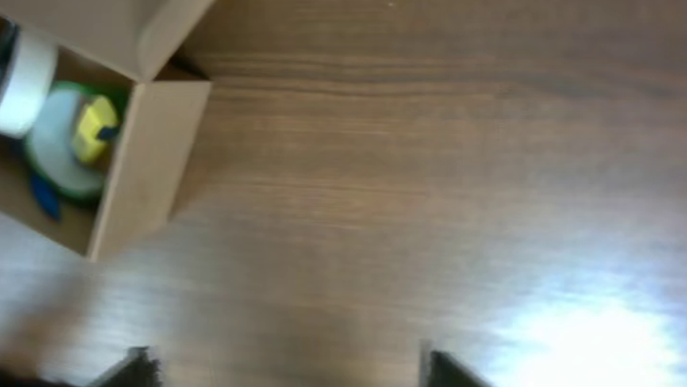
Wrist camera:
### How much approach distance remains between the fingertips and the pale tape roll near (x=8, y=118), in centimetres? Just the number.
23.5

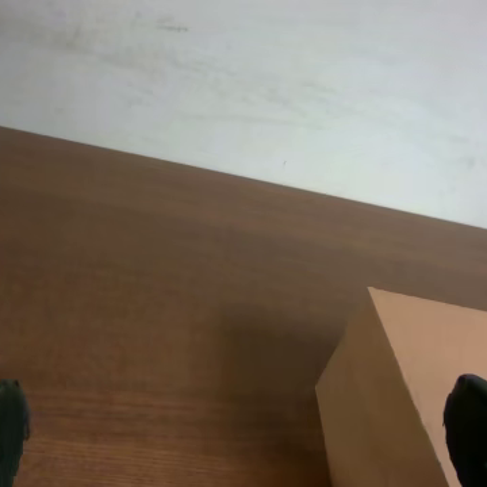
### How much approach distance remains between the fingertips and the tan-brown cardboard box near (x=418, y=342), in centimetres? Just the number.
12.3

